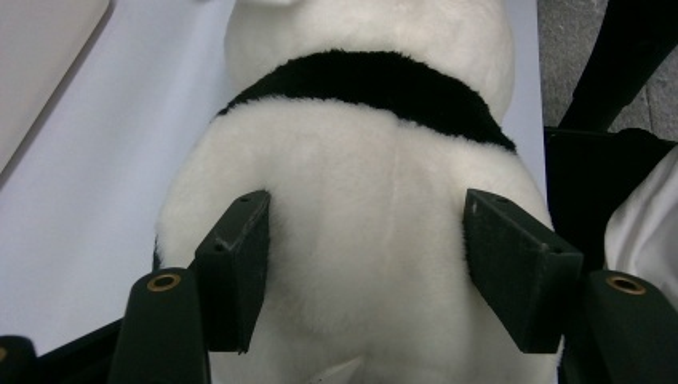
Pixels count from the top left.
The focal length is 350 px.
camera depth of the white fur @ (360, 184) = 0.09m
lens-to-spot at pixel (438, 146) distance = 0.09m
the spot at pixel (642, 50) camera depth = 0.33m
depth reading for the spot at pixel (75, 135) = 0.26m
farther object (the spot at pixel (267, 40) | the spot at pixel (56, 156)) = The spot at pixel (56, 156)
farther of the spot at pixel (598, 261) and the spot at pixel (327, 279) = The spot at pixel (598, 261)
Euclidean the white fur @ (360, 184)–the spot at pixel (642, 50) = 0.40m
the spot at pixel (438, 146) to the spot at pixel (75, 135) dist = 0.28m
